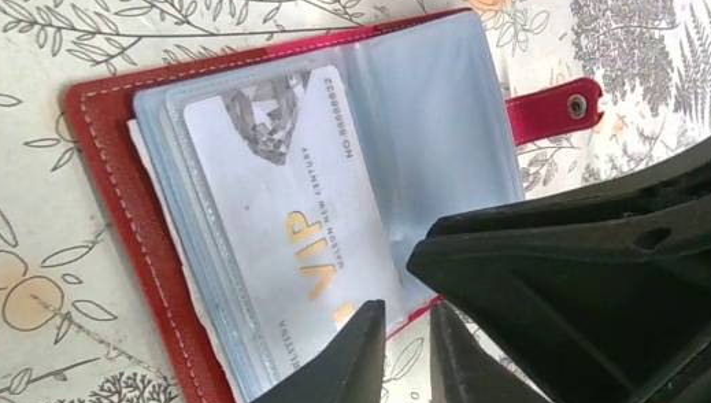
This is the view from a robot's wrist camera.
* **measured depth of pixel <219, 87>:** 15.9 centimetres.
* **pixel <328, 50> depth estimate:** 18.8 centimetres.
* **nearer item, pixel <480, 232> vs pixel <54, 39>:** Pixel <54, 39>.
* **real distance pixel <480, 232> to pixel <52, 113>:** 12.2 centimetres.
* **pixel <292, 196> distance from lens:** 17.1 centimetres.
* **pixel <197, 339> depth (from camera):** 15.8 centimetres.
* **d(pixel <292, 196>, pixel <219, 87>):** 3.5 centimetres.
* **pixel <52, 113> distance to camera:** 14.3 centimetres.
